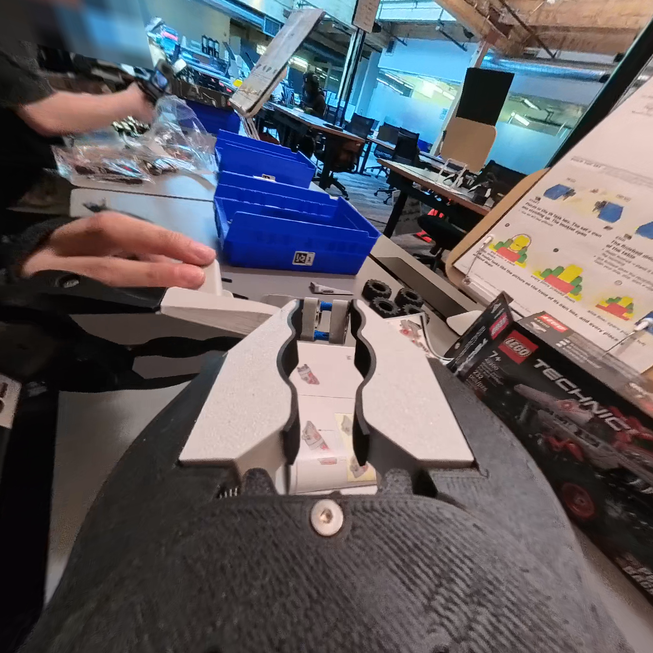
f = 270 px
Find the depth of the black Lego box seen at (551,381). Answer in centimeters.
29 cm
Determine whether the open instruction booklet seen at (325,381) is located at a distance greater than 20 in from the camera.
No
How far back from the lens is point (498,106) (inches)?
60 in
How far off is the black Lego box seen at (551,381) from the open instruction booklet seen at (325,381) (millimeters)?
249 mm
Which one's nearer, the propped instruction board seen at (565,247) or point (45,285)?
Point (45,285)
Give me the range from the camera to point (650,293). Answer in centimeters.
35 cm
